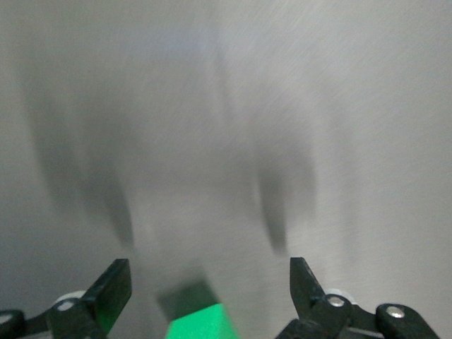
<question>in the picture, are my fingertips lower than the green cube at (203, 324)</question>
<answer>No.</answer>
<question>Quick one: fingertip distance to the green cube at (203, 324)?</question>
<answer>The gap is 0.032 m.</answer>
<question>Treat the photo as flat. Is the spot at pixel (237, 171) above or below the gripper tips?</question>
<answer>In the photo, the spot at pixel (237, 171) is above the gripper tips.</answer>
